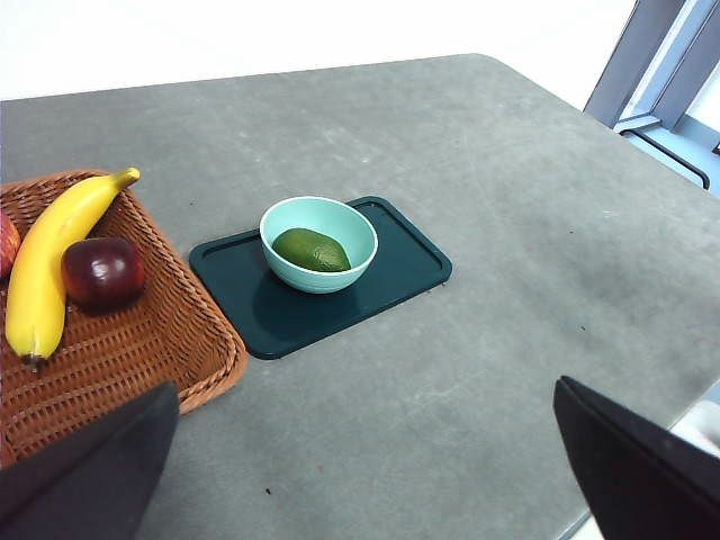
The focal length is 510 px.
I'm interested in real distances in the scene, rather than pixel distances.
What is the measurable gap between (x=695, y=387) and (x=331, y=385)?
1.306 feet

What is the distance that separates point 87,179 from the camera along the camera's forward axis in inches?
18.85

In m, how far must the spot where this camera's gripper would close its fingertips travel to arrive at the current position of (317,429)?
0.325

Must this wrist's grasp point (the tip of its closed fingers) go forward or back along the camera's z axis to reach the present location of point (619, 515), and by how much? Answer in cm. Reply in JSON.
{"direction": "back", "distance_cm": 2.7}

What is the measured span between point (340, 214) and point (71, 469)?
0.487 meters

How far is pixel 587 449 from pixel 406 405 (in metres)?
0.368

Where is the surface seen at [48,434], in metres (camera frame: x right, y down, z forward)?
(-0.232, 0.119, 0.373)

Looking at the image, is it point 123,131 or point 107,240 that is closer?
point 107,240

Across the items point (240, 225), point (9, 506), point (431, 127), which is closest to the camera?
point (9, 506)

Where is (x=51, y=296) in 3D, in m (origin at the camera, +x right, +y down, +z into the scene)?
(-0.257, 0.021, 0.416)

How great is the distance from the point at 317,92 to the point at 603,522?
85.1 centimetres

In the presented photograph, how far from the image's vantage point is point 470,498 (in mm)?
413

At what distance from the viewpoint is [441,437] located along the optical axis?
0.448m

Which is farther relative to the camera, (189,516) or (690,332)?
(690,332)

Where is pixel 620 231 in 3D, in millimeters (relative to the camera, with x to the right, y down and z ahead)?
(367, -58, 748)

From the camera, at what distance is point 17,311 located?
0.398 metres

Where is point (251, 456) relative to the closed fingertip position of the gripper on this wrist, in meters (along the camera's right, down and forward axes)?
(-0.093, 0.116, 0.278)

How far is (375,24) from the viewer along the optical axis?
3.132ft

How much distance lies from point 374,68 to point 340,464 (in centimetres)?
79.3

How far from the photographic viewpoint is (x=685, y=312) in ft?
2.109

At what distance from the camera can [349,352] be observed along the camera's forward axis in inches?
19.42

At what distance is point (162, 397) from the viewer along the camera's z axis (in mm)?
115

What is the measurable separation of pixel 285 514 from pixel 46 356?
21.7cm

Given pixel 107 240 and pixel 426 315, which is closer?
pixel 107 240

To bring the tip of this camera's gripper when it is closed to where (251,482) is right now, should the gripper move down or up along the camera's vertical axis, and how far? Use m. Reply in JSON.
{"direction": "down", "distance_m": 0.130}

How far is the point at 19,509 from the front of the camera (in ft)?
0.242

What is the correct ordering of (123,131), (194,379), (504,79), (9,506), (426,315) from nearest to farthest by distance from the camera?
1. (9,506)
2. (194,379)
3. (426,315)
4. (123,131)
5. (504,79)
